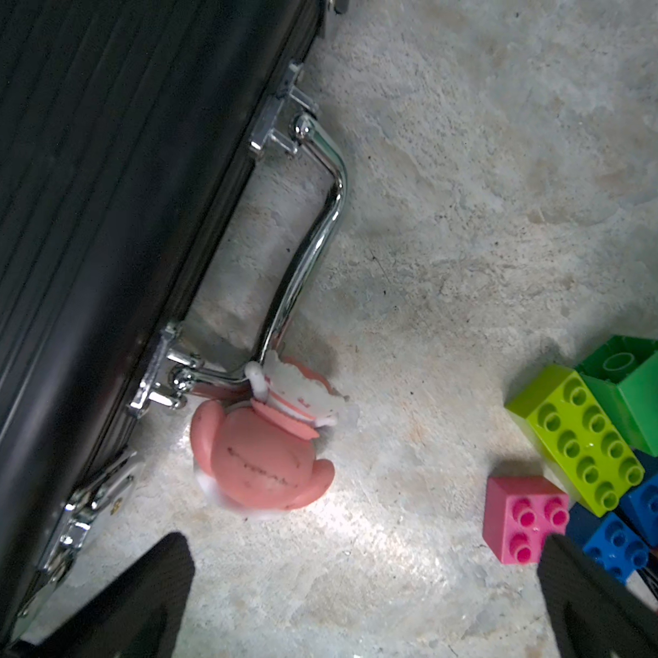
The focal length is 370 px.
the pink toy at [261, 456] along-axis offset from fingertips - 4 centimetres
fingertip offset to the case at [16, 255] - 9 centimetres to the left, 6 centimetres up and 3 centimetres forward
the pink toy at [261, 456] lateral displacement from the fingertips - 4 centimetres to the left
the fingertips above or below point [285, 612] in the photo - above
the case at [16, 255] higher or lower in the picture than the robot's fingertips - higher
